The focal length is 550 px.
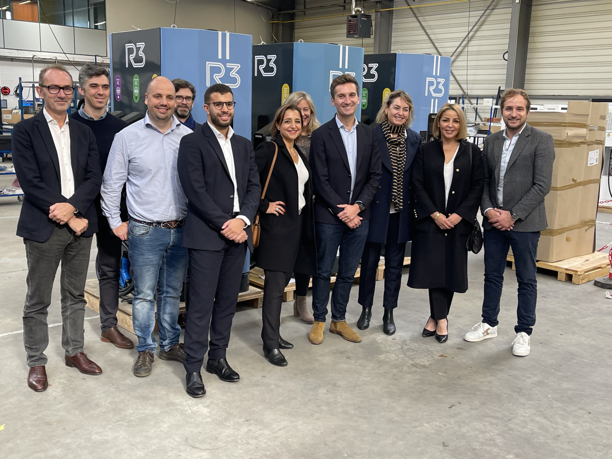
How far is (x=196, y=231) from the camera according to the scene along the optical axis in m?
2.79

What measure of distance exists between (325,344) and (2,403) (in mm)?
1863

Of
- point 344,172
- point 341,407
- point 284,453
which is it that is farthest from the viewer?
point 344,172

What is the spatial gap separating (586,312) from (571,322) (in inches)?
13.1

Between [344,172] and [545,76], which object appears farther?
[545,76]

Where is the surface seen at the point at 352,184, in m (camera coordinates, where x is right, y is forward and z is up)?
(0.29, 3.48, 0.29)

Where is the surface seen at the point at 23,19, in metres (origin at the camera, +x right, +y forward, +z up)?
(-8.33, 16.30, 6.20)

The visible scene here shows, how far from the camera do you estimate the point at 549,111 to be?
5125 mm

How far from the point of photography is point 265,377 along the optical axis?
3.11m

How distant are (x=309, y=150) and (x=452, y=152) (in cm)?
93

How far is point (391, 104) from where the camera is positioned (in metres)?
3.58

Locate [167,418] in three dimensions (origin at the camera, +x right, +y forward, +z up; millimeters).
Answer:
(-663, 2637, -903)

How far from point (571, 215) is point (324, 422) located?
3.79 metres

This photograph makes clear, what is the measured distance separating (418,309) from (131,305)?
2.19m

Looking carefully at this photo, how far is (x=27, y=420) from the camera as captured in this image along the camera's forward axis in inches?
102

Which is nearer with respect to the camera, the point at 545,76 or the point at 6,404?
the point at 6,404

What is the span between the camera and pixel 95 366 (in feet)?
10.2

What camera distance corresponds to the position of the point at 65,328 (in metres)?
3.08

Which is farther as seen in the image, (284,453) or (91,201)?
(91,201)

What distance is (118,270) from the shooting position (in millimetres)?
3512

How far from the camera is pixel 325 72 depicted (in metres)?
4.75

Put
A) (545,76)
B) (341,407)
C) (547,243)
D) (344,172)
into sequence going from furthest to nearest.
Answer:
(545,76)
(547,243)
(344,172)
(341,407)

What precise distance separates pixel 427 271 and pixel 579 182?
254cm
